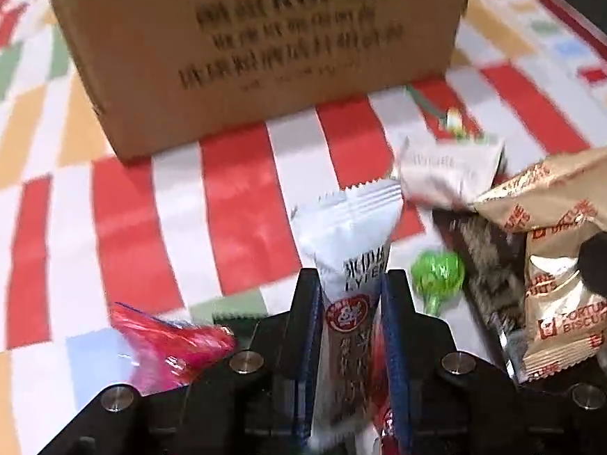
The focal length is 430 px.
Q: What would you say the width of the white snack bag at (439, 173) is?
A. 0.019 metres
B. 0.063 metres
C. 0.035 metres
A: C
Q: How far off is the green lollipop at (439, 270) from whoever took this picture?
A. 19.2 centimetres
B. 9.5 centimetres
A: A
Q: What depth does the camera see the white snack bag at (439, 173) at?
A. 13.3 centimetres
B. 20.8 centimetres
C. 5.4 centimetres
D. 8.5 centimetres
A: B
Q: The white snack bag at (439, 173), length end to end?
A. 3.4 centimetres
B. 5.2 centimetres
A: B
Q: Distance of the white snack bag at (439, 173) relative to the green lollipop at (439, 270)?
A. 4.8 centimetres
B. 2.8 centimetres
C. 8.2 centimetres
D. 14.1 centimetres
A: A
